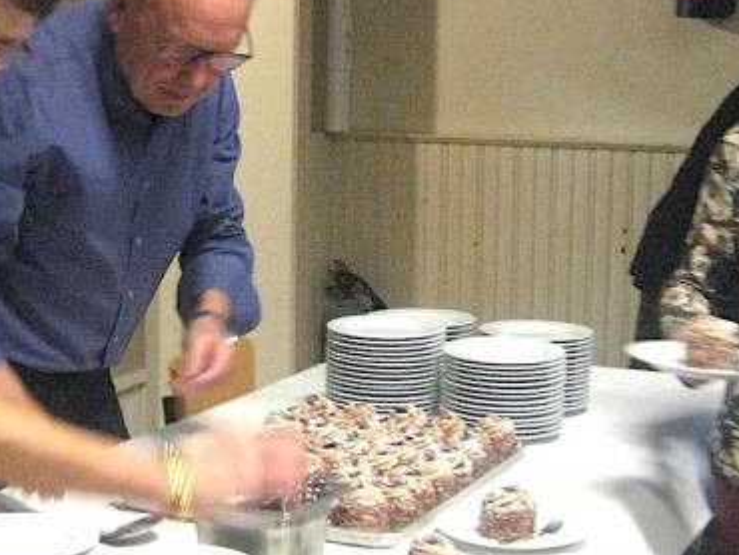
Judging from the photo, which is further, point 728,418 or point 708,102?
point 708,102

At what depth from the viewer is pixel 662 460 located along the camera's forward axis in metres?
2.43

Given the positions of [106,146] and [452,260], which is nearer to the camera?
[106,146]

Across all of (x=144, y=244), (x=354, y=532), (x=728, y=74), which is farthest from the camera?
(x=728, y=74)

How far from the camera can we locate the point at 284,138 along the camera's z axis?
5.21m

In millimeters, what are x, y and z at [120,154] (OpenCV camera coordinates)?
(-365, -180, 2252)

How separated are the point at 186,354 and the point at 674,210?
174cm

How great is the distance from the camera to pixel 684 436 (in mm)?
2593

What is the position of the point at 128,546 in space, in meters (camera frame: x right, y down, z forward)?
(-0.30, 0.33, 1.88)

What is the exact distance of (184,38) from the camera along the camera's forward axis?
82.9 inches

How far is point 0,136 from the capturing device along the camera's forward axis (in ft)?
7.01

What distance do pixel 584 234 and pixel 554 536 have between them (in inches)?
125

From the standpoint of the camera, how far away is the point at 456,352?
2618mm

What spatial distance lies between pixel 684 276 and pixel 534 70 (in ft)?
9.19

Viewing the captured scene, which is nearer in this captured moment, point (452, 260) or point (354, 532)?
point (354, 532)

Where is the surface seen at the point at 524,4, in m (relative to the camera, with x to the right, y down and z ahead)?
(0.51, -0.89, 5.14)

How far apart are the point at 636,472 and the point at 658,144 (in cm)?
276

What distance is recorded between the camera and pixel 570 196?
509 centimetres

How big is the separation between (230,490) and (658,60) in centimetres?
379

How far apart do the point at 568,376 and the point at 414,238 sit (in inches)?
104

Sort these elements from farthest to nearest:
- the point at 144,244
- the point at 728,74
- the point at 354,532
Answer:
the point at 728,74
the point at 144,244
the point at 354,532

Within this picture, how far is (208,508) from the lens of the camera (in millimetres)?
1457

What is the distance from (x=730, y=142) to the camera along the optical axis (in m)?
2.43
